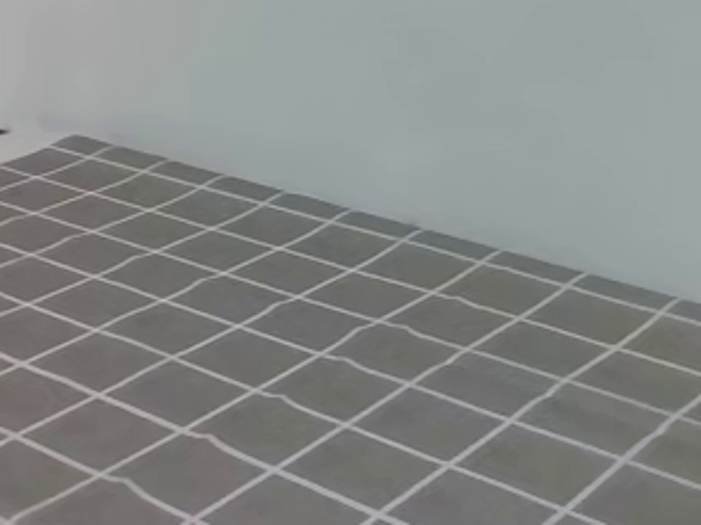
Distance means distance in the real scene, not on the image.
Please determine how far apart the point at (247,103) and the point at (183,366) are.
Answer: 23.4 centimeters.
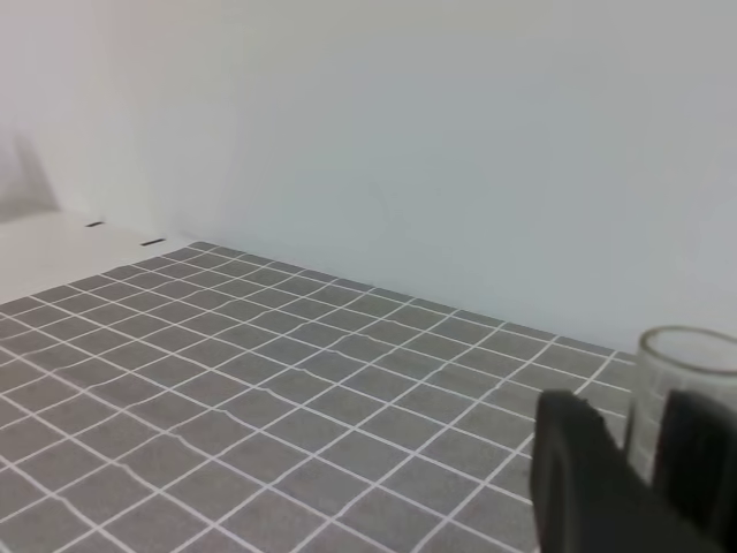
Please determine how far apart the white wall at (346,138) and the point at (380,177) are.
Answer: 5.2 centimeters.
